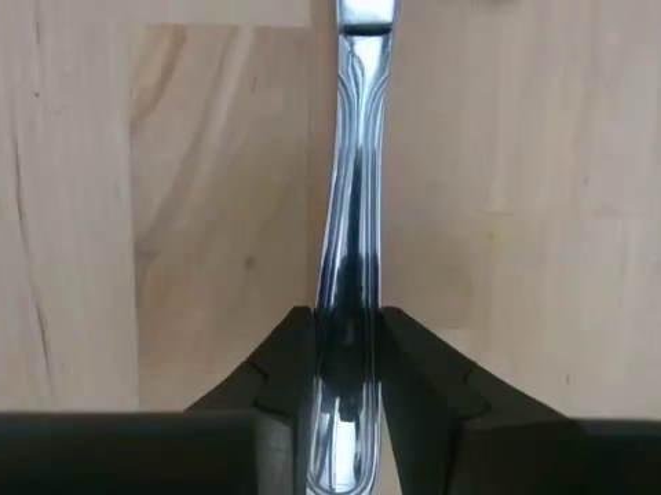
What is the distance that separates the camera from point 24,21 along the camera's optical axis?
10.3 centimetres

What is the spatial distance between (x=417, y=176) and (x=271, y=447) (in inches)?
3.38

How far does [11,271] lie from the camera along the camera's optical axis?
110mm

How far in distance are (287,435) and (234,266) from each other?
0.066 m

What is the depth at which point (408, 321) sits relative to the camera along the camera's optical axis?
97 millimetres

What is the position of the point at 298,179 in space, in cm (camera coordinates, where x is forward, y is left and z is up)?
(11.3, 0.8, 1.7)

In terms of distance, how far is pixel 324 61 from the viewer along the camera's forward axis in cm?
11.0

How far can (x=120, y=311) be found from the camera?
0.114 metres

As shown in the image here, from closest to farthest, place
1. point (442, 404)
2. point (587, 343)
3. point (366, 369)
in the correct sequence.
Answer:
point (442, 404) → point (366, 369) → point (587, 343)

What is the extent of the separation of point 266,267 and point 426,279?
0.139 ft

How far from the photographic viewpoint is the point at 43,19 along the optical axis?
0.340ft

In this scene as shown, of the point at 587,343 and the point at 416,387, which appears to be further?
the point at 587,343

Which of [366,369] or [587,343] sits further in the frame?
[587,343]

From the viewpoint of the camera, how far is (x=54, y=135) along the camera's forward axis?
0.107 meters

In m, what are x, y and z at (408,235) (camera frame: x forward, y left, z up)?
(0.118, -0.020, 0.003)

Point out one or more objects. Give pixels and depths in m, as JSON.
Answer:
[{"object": "silver knife", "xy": [351, 206], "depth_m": 0.105}]

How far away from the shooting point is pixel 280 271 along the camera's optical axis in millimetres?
116
